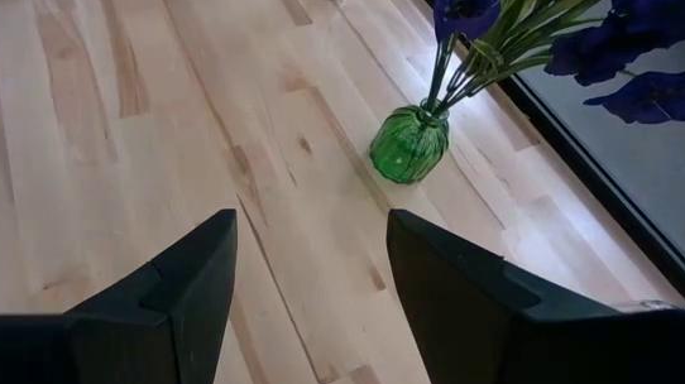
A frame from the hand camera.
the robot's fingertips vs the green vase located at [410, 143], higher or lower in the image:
lower
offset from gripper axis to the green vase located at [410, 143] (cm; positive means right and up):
(10, -6)
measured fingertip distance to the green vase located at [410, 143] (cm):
29
